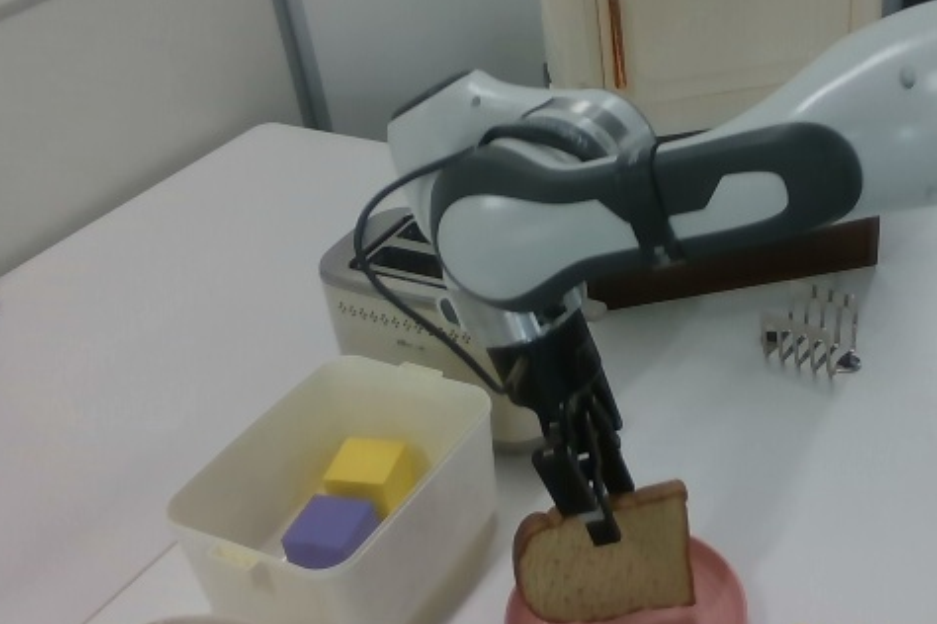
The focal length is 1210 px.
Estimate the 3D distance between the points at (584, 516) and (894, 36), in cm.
42.3
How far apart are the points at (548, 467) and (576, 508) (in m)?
0.041
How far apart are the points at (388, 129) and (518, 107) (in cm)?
9.3
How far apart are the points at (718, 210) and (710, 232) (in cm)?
1.4
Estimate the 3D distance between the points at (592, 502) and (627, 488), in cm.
10.3
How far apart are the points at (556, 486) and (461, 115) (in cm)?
26.6
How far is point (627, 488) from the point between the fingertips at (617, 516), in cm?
3.1
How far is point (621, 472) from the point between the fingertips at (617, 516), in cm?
3.6
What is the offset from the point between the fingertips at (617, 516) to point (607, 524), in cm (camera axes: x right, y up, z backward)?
-0.8, 0.2, 4.1
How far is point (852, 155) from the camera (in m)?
0.617
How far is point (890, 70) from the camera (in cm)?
61.7
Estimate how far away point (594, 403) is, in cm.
89.5
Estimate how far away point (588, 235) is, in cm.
66.5
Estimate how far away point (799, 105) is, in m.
0.624
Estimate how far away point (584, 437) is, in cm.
87.1
